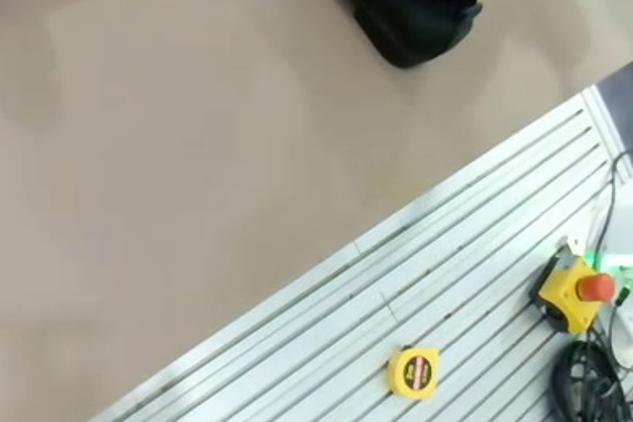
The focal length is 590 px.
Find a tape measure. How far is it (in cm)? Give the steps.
Pixel: (414, 370)
Edge pixels: (411, 347), (411, 398)
Size in the image = 398 − 347 = 51 px
True size ≈ 5.7 cm
Depth = focal length × true size / size in the image = 590 × 5.7 / 51 = 65.9 cm
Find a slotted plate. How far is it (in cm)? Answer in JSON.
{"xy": [324, 342], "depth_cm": 63.8}
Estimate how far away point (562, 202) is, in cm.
79.2
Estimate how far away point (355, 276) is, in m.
0.66
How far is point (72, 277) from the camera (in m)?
0.41
